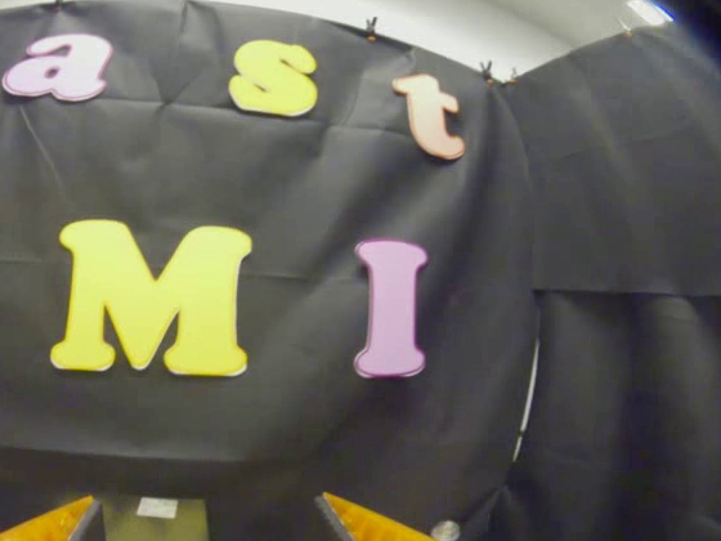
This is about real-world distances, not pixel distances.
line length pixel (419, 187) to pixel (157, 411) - 76 cm
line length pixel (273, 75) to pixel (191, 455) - 92 cm
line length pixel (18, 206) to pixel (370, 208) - 69 cm
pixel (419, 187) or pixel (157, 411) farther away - pixel (419, 187)
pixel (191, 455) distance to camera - 61 cm
